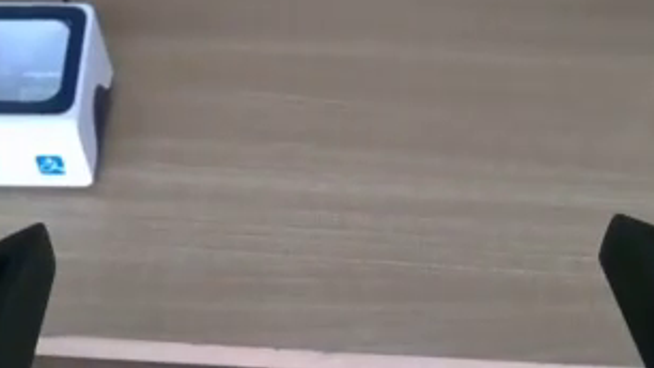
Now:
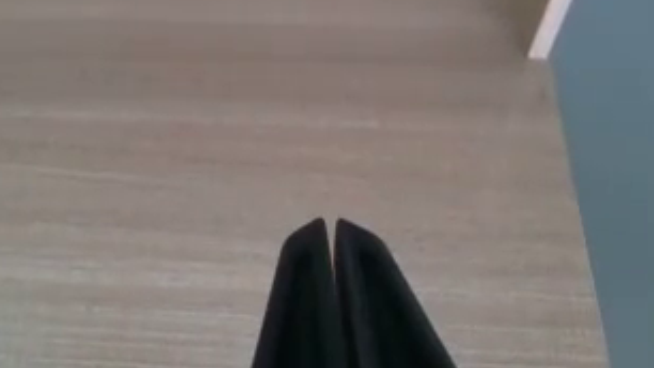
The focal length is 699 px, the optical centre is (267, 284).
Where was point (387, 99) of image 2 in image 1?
[575, 42]
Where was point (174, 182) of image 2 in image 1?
[395, 109]
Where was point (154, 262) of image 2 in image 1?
[391, 176]
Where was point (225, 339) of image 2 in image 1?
[469, 242]
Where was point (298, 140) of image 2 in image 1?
[500, 75]
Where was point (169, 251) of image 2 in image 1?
[403, 167]
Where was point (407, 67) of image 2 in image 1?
[587, 14]
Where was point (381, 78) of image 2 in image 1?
[566, 23]
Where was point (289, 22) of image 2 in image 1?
out of view
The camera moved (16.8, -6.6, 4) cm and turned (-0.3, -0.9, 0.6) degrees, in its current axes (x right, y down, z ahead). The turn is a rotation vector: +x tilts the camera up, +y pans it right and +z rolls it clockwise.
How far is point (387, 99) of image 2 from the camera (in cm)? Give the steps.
Same point in image 1: (575, 42)
Lens distortion: small
Without the rotation = (575, 42) rotated by (0.3, 0.9, -0.6) degrees = (586, 33)
Shift in x = 586 - 387 = 199 px
Pixels from centre = 586 - 267 = 319 px
Depth = (focal length * move right - pixels from centre * move ahead) / shift = (699 * 16.8 - 319 * 4) / 199 = (11743.2 - 1276) / 199 = 10467.2 / 199 = 52.6 cm
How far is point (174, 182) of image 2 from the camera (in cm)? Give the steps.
Same point in image 1: (395, 109)
Lens distortion: small
Without the rotation = (395, 109) rotated by (0.3, 0.9, -0.6) degrees = (405, 103)
Shift in x = 405 - 174 = 231 px
Pixels from centre = 405 - 267 = 138 px
Depth = (focal length * move right - pixels from centre * move ahead) / shift = (699 * 16.8 - 138 * 4) / 231 = (11743.2 - 552) / 231 = 11191.2 / 231 = 48.4 cm
